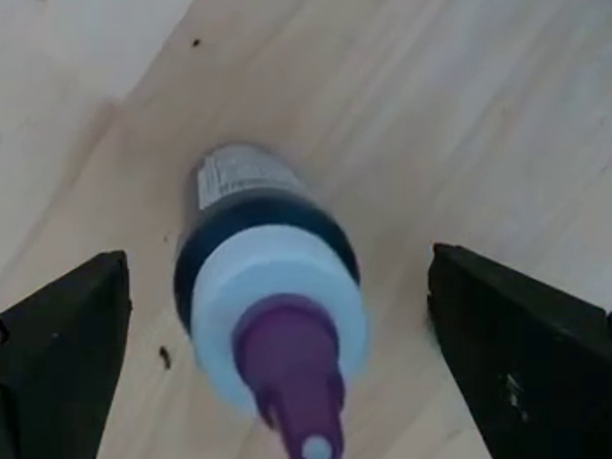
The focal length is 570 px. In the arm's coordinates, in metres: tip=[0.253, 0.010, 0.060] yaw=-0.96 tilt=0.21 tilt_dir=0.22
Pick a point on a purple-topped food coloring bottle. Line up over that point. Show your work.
Purple-topped food coloring bottle: pixel (271, 301)
Going straight down, the gripper lands at: (275, 261)
Gap right in the image ≈ -0.005 m
Gap up in the image ≈ 0.003 m
Image right, in the arm's axes = (cos(yaw), sin(yaw)) = (cos(-0.96), sin(-0.96)) = (0.574, -0.819)
Image up, in the arm's axes = (-sin(yaw), cos(yaw)) = (0.819, 0.574)
Move = gap right × image right + gap up × image up = -0.005 × (0.574, -0.819) + 0.003 × (0.819, 0.574) = (0.000, 0.006) m
New position = tip + move = (0.253, 0.010) + (0.000, 0.006) = (0.253, 0.016) m
Length of the move = √(0.000² + 0.006²) = 0.006 m
Lined up before moving (within 0.02 m)? 0.006 < 0.02, so yes
